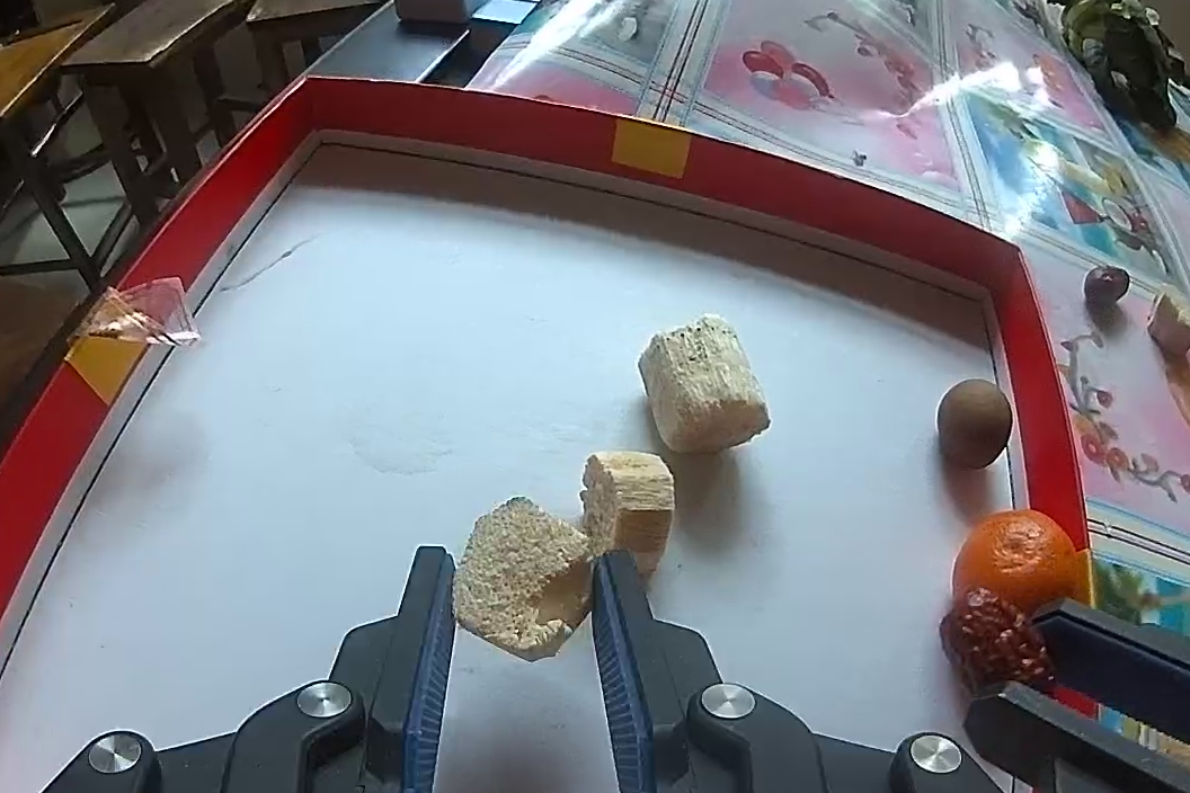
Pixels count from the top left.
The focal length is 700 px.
**Can I get the width of the beige crumbly chunk at 707,401 in meters? Just the number.**
0.025

**Report the depth value at the orange at 1020,554. Give it in meters. Just the number.**
0.127

